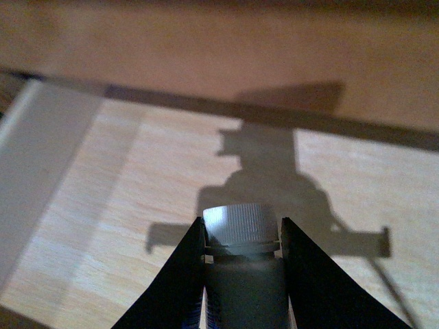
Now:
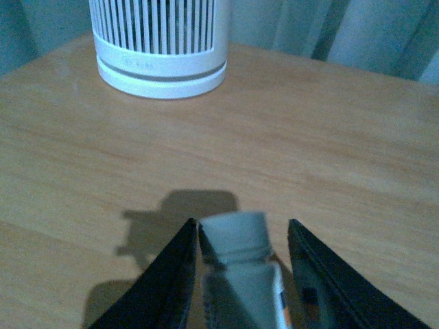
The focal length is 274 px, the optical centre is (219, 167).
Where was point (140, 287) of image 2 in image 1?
on the gripper
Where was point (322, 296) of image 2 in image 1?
on the gripper
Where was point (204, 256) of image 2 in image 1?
on the gripper
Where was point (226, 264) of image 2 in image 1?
moved
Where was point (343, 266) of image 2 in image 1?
on the gripper
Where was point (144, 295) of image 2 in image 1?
on the gripper
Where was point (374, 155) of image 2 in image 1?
out of view
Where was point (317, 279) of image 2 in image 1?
on the gripper
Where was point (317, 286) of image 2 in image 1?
on the gripper
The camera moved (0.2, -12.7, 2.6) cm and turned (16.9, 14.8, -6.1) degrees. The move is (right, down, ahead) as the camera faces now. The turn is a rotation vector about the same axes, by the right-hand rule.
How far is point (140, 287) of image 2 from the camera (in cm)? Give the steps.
In image 1: it moves with the camera, so can't triangulate
Estimated depth ~ 6.8 cm
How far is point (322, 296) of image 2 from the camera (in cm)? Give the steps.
In image 1: it moves with the camera, so can't triangulate
Estimated depth ~ 7.5 cm
